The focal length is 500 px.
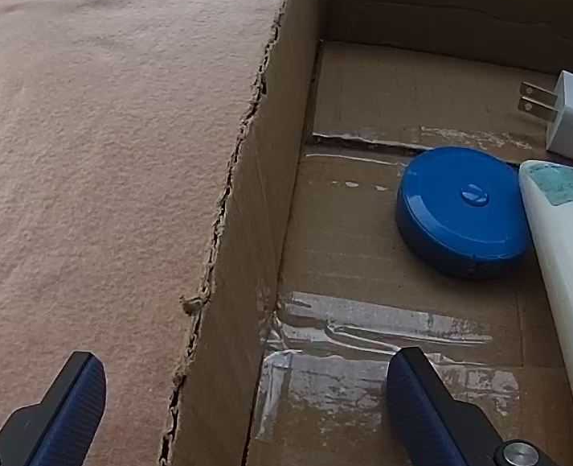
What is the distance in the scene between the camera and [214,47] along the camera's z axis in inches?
9.26

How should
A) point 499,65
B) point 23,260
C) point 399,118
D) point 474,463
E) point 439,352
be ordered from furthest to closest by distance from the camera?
point 499,65 > point 399,118 > point 23,260 > point 439,352 > point 474,463

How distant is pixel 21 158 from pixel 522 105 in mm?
218

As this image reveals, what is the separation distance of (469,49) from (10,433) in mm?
242

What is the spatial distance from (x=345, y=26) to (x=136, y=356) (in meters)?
0.178

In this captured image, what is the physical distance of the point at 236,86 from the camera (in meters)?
0.215

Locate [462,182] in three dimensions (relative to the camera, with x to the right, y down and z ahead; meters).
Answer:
(0.058, -0.017, 0.156)

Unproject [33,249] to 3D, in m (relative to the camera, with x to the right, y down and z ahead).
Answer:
(-0.088, 0.006, 0.157)

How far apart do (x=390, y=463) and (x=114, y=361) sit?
0.268 ft

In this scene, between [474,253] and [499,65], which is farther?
[499,65]

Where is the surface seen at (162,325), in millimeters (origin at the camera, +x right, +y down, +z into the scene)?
(-36, 28, 142)

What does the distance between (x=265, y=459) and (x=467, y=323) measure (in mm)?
70

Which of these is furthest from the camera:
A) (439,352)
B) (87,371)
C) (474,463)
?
(439,352)

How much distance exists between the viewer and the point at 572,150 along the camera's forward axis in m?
0.172

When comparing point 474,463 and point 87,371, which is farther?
point 87,371

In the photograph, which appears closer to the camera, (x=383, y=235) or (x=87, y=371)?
(x=87, y=371)

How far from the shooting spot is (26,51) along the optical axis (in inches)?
9.55

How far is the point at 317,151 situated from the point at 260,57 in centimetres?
7.7

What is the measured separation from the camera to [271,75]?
12.1cm

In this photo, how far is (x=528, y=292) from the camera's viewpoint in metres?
0.144

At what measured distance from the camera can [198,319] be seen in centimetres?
7.3

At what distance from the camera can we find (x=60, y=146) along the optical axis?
0.626ft

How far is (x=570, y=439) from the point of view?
114 millimetres
